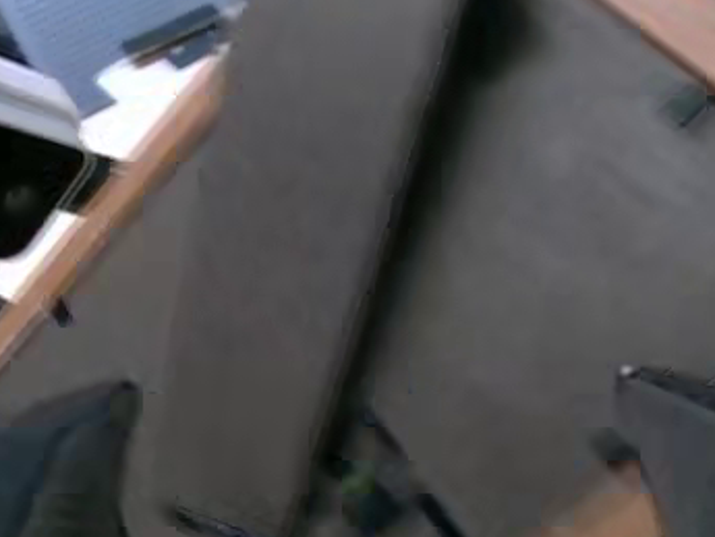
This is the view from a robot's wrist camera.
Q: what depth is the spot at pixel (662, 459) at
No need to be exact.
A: ~9 centimetres
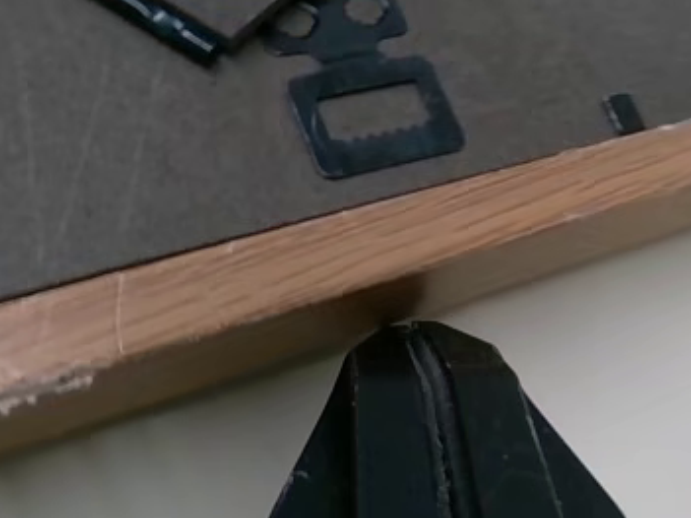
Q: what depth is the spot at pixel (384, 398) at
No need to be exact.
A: ~7 centimetres
